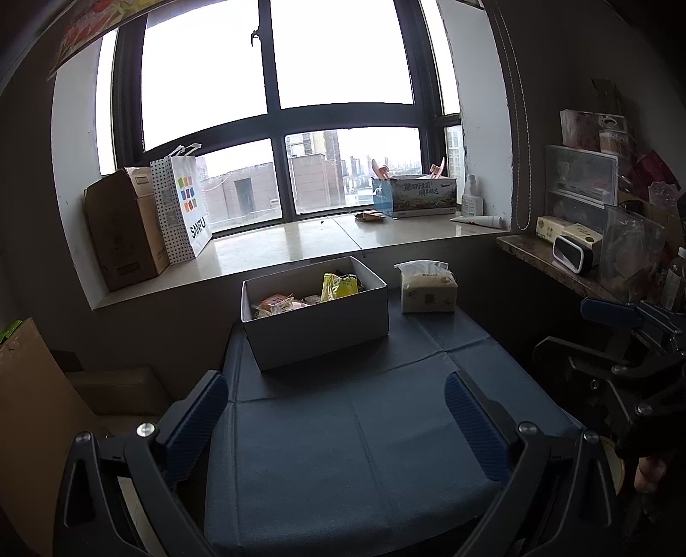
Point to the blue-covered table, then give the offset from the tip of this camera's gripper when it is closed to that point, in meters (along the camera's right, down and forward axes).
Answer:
[356,429], offset (0.029, 0.170, 0.240)

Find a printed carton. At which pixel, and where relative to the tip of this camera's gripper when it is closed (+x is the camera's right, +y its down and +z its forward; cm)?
(414, 195), offset (30.1, -43.5, 82.7)

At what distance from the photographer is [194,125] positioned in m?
0.890

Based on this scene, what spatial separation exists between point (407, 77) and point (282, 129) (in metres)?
0.679

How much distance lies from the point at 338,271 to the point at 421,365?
329 mm

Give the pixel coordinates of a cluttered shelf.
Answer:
[566, 266]

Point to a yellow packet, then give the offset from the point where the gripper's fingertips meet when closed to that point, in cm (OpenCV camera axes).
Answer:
[339,286], offset (0.3, -5.8, 45.2)

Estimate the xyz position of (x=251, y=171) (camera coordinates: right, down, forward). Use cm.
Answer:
(-39.1, -57.0, 105.5)

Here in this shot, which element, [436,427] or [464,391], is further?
[436,427]

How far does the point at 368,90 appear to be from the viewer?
947 mm

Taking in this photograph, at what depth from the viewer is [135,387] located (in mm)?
648

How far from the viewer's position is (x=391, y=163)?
3.795 ft

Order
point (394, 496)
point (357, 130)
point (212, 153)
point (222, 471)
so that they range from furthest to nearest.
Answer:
point (357, 130) > point (212, 153) > point (222, 471) > point (394, 496)

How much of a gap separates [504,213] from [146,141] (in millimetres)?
1588

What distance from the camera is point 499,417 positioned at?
2.89 inches

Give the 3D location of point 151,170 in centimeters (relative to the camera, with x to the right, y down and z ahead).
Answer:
(-69.6, -47.1, 71.3)

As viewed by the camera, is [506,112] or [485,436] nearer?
[485,436]

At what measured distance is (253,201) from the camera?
1.124m

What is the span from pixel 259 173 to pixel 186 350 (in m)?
0.815

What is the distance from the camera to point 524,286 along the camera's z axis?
863mm

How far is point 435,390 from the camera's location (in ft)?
1.365

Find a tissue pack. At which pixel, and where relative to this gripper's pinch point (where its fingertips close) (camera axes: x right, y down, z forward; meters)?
(427, 286), offset (0.209, -0.059, 0.463)

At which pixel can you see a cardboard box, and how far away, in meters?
(124, 227), 0.640 meters
